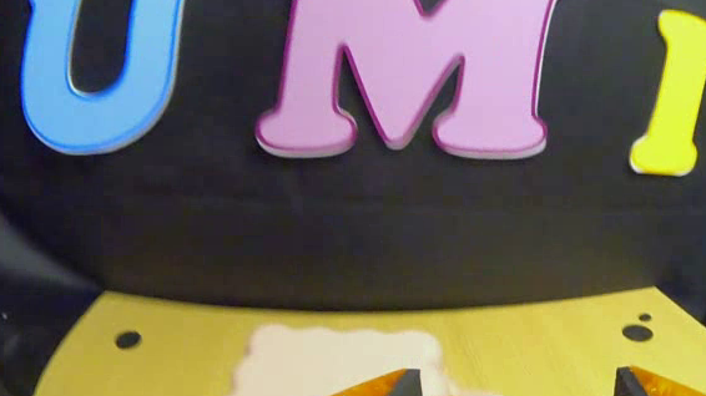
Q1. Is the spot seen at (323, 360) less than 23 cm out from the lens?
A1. Nope.

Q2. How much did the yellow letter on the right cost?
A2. Can't tell from the photo.

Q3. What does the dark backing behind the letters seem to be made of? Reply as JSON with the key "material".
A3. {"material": "fabric"}

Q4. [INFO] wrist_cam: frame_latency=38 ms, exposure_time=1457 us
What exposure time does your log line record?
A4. The log line records an exposure time of 1457 us.

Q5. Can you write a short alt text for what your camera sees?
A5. Colorful letters on a black backdrop above a yellow surface with dark spots.

